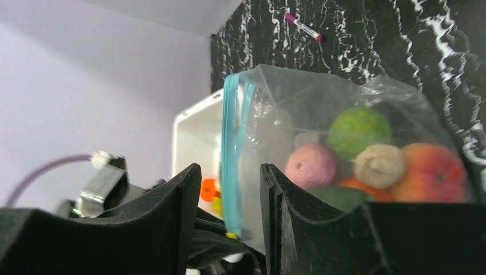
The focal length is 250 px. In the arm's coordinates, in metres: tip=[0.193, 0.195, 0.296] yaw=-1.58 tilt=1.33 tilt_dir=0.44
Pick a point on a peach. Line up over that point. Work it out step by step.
Peach: at (431, 183)
Spot straight below the gripper: (403, 175)
Error right in the image ≈ 0.014 m
Error up in the image ≈ -0.009 m
Image right, in the arm's axes = (cos(yaw), sin(yaw)) = (cos(-1.58), sin(-1.58)) = (-0.009, -1.000)
Image up, in the arm's axes = (-sin(yaw), cos(yaw)) = (1.000, -0.009)
Move = error right × image right + error up × image up = 0.014 × (-0.009, -1.000) + (-0.009) × (1.000, -0.009) = (-0.009, -0.014) m
Goal = tip + move = (0.193, 0.195) + (-0.009, -0.014) = (0.184, 0.181) m
Length of the move = √((-0.009)² + (-0.014)²) = 0.017 m
Lined up before the move (within 0.02 m)? 0.017 < 0.02, so yes
